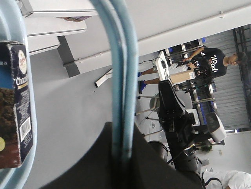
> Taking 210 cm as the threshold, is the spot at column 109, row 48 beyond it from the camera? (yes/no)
no
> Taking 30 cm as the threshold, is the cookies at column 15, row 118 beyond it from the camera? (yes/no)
no
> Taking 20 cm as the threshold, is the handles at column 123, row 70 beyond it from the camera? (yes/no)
no
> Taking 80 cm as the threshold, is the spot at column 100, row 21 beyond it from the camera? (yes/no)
yes
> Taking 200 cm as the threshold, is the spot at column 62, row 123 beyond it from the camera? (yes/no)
no
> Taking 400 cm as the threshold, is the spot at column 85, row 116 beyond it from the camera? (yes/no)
no
